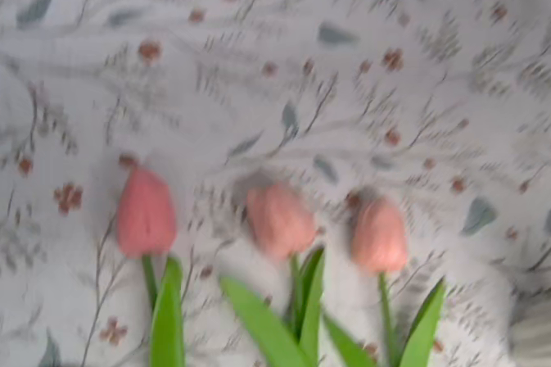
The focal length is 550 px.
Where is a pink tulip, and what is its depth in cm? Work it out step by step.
Pixel: (282, 221)
Edges: (252, 229), (308, 210)
Size in pixels = √((308 - 252)² + (229 - 210)²) = 59 px
Actual size ≈ 3.4 cm
Depth = focal length · actual size / size in pixels = 550 · 3.4 / 59 = 31.7 cm
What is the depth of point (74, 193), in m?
0.33
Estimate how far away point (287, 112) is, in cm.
37.5
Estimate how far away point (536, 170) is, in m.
0.41
